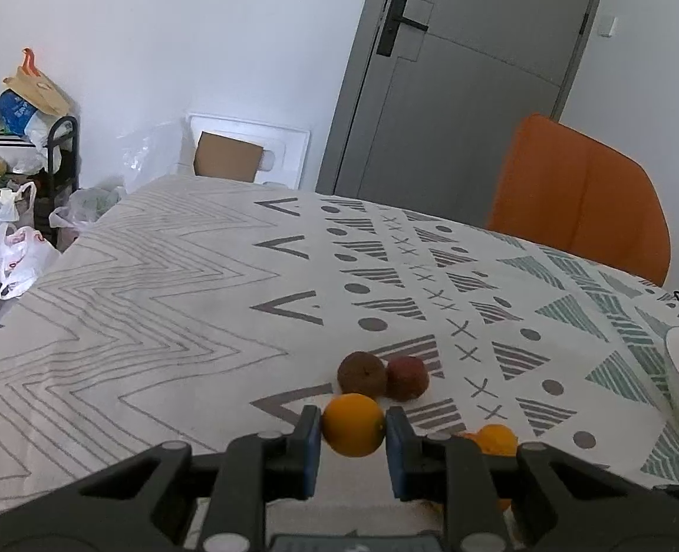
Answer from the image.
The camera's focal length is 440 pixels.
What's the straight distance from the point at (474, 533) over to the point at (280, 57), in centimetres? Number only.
162.5
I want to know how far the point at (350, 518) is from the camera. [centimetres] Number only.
16.1
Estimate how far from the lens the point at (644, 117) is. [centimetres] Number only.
112.2
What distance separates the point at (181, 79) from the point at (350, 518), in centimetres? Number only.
162.5
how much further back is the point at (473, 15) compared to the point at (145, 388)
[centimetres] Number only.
119.1
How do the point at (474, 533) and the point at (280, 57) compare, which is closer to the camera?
point at (474, 533)
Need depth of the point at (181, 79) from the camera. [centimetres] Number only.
143.3
